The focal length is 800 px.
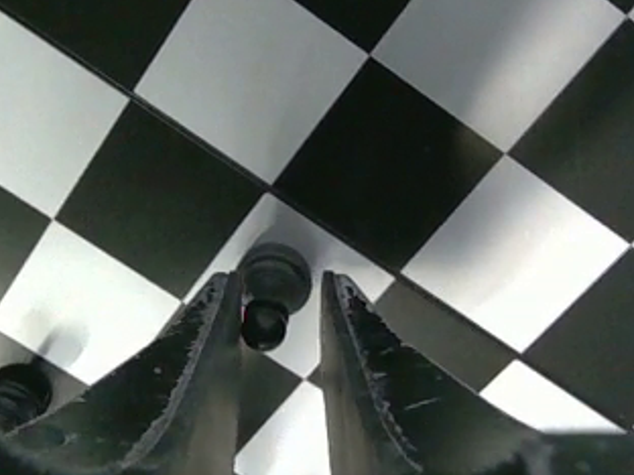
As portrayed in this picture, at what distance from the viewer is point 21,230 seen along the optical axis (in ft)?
0.519

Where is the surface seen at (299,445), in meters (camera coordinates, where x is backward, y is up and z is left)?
(-0.179, -0.046, 0.004)

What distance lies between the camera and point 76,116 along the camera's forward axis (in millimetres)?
147

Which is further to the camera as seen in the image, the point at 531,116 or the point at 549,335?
the point at 549,335

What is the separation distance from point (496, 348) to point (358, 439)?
0.096 metres

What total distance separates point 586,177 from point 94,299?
3.94 inches

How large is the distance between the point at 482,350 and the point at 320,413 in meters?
0.038

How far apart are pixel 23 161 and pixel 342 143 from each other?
0.203ft

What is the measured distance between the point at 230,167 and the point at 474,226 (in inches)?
1.88

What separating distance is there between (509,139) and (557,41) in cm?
1.9

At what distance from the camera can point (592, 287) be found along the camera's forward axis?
157 millimetres

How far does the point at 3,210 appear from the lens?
156 millimetres

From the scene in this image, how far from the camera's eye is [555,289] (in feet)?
0.519

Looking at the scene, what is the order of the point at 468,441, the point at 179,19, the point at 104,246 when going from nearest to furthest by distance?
1. the point at 468,441
2. the point at 179,19
3. the point at 104,246

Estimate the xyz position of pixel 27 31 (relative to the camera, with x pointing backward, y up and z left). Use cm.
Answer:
(-14.0, 3.7, 5.2)

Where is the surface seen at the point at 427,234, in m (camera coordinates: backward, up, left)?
(-0.154, 0.001, -0.021)

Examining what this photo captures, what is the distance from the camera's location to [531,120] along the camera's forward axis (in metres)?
0.143

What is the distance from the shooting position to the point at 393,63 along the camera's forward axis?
0.140 m

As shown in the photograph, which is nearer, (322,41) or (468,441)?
(468,441)

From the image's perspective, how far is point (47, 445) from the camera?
71 mm

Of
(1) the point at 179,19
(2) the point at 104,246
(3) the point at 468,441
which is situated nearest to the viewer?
(3) the point at 468,441

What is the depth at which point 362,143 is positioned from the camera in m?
0.147
